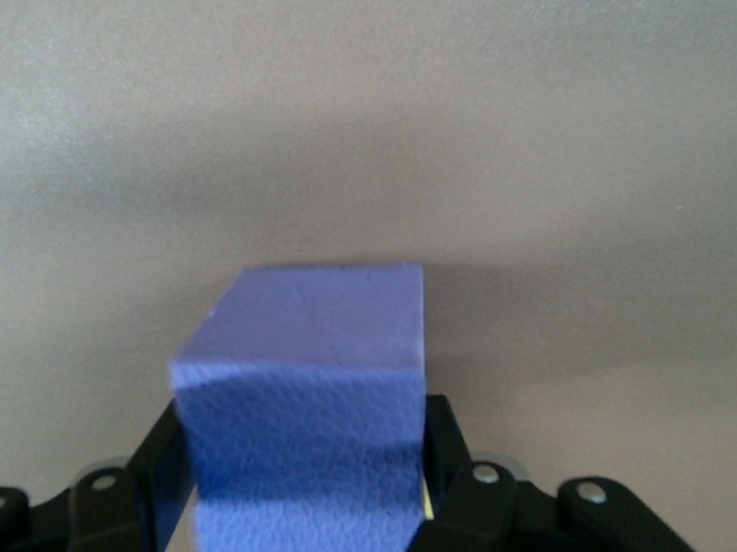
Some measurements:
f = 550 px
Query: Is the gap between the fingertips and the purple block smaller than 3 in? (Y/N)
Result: Y
